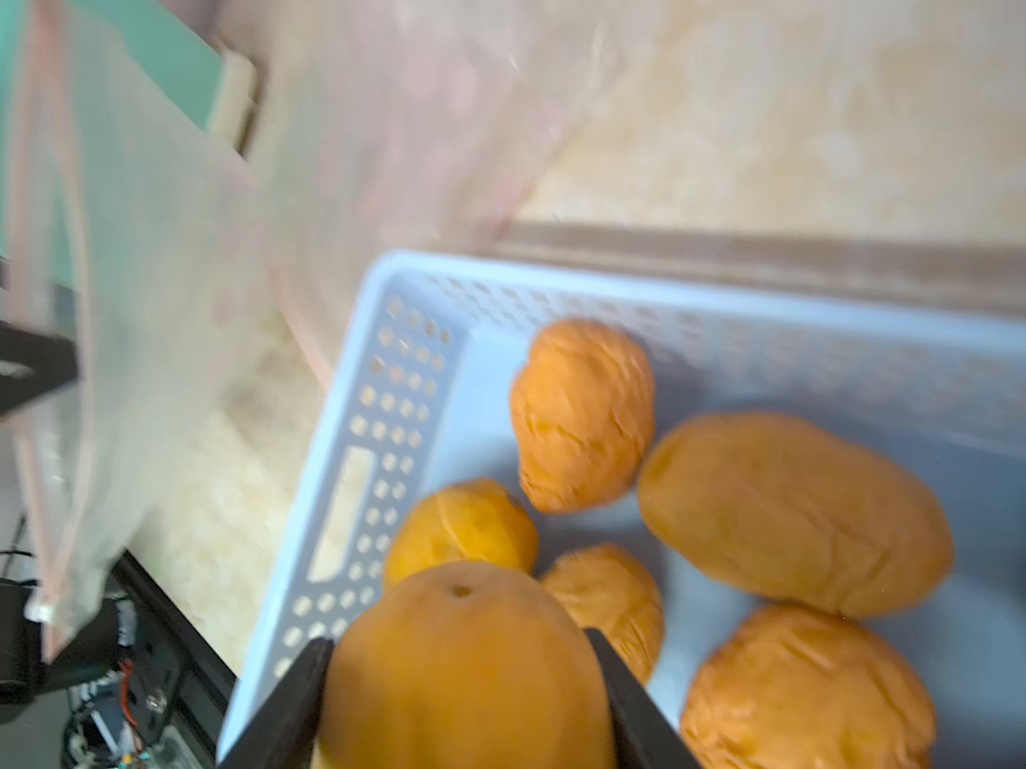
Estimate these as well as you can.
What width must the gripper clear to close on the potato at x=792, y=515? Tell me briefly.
Best guess: 5.6cm.
